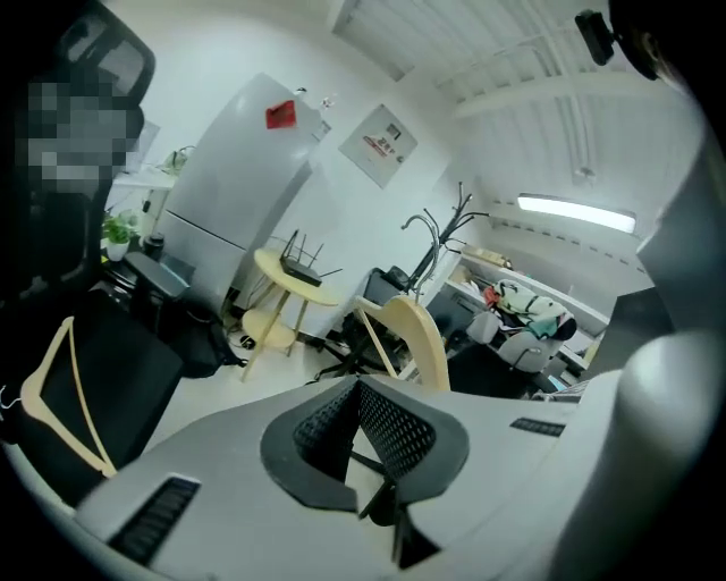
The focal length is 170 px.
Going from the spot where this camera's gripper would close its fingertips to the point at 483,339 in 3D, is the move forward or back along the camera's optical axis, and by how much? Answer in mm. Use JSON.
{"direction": "forward", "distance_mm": 342}

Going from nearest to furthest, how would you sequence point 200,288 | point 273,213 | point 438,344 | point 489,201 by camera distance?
point 438,344 < point 200,288 < point 273,213 < point 489,201

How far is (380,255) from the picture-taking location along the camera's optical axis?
1577 millimetres

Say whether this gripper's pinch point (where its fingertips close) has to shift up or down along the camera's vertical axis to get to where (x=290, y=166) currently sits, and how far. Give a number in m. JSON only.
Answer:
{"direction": "up", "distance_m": 0.690}

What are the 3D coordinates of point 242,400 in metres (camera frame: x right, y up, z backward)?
(-0.673, -0.659, -0.761)

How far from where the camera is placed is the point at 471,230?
2.266 metres

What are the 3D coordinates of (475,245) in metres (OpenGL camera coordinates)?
(1.906, 0.655, -2.447)

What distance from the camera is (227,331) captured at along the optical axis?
1.089 meters

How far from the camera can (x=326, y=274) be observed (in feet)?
4.680

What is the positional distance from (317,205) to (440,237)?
894 millimetres

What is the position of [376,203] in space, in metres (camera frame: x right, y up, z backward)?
(0.141, 0.690, -1.353)

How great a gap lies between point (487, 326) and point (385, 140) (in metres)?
1.501

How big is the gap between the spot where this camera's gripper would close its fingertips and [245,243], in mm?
1017

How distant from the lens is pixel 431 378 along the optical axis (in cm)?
12.8

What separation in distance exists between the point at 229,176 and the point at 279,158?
0.882 feet

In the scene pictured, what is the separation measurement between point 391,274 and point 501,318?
1182mm

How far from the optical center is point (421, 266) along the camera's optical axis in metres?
0.990

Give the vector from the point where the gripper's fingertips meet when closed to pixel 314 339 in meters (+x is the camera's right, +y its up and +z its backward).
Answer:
(-0.461, -0.499, -1.557)

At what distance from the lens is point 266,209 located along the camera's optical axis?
0.817 m

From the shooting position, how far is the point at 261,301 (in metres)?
1.229

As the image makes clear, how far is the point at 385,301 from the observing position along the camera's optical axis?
5.540 feet

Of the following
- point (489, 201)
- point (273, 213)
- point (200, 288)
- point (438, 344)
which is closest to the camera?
point (438, 344)

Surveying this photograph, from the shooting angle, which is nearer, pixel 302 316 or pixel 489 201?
pixel 302 316

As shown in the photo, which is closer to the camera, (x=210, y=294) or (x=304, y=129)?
(x=304, y=129)

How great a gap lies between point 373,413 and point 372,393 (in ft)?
0.042

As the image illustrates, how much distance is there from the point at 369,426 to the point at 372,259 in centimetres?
151.3

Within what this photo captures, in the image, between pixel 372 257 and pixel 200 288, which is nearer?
pixel 200 288
